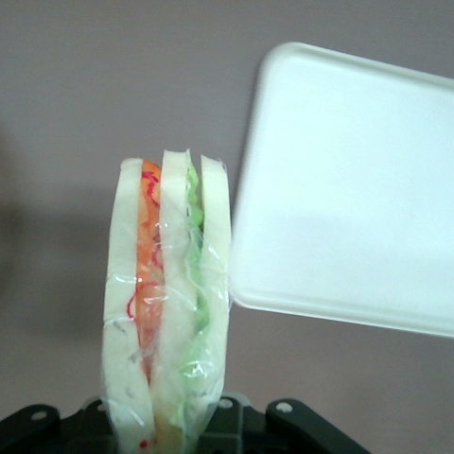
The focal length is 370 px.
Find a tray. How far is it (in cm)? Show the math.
Pixel: (370, 189)
Opposite edges: (370, 324), (408, 70)
Size in the image = sqrt((408 - 370)^2 + (324 - 70)^2) = 257 px
True size ≈ 27.2 cm
Depth = focal length * true size / size in the image = 370 * 27.2 / 257 = 39.2 cm
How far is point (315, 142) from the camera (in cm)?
37.1
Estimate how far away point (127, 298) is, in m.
0.107
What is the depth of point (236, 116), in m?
0.362
